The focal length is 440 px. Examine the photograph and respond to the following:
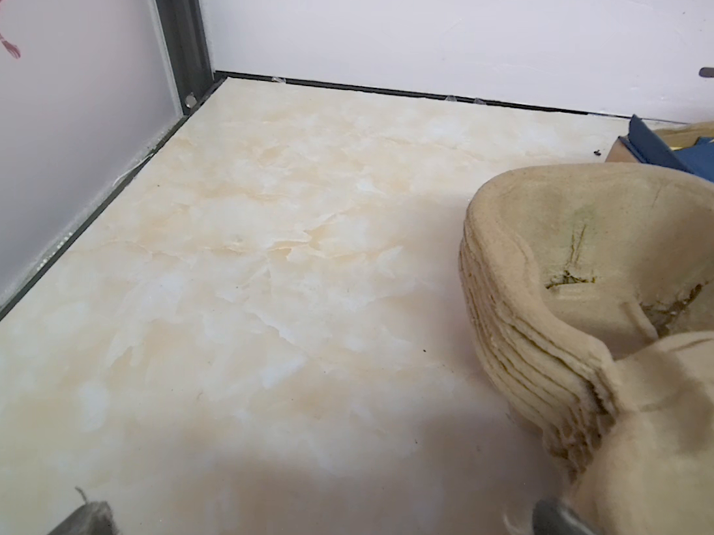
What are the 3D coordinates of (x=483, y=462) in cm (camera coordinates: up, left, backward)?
(-7.5, -5.1, -18.4)

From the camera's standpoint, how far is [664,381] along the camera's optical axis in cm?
12.7

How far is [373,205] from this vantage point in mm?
297

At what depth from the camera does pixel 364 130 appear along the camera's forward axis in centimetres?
36.3

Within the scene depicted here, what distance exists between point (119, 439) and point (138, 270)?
0.324 feet

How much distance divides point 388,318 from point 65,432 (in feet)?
0.52

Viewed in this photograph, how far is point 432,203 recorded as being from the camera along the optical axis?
30.0 centimetres

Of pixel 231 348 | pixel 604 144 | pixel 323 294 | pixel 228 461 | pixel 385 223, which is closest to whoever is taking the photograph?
pixel 228 461

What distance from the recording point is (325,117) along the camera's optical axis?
37.7cm

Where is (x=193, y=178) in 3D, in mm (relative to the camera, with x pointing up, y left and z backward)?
(60, 119, -308)

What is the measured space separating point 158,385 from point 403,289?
5.32 inches

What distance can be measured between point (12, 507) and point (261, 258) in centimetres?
15.7

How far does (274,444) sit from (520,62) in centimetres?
37.7

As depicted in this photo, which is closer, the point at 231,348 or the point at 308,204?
the point at 231,348

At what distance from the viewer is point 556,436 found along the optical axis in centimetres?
14.3

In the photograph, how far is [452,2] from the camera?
392 mm

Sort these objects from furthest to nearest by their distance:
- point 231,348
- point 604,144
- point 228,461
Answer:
1. point 604,144
2. point 231,348
3. point 228,461

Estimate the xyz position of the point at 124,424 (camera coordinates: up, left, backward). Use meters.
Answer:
(-0.065, 0.103, -0.183)

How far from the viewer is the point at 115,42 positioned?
1.150ft

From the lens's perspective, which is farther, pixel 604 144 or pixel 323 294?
pixel 604 144

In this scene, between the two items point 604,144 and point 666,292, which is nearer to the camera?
point 666,292

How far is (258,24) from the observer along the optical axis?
0.43 metres
